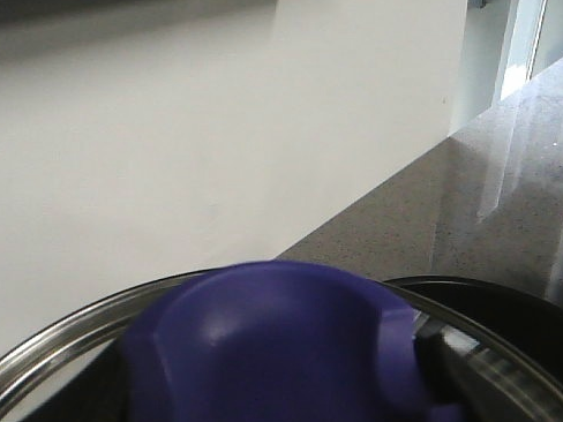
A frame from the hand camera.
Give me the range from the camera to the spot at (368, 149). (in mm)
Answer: 680 millimeters
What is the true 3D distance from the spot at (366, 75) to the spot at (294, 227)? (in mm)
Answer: 183 millimeters
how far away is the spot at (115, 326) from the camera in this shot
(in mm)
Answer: 184 millimeters
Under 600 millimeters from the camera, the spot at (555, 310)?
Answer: yes
